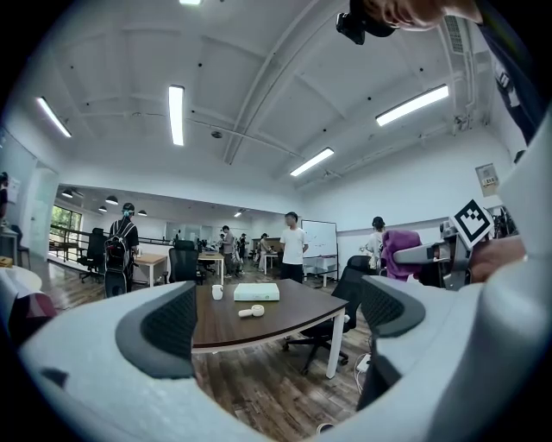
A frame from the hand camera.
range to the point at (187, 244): 204.7 centimetres
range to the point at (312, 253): 313.4 centimetres
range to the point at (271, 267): 537.0 centimetres
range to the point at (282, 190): 450.3 centimetres
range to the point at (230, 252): 404.2 centimetres
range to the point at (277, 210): 426.6 centimetres
